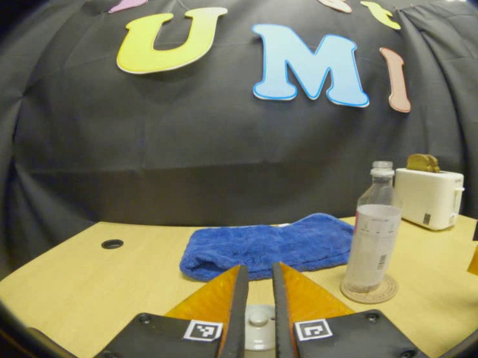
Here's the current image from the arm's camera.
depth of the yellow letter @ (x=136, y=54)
419 mm
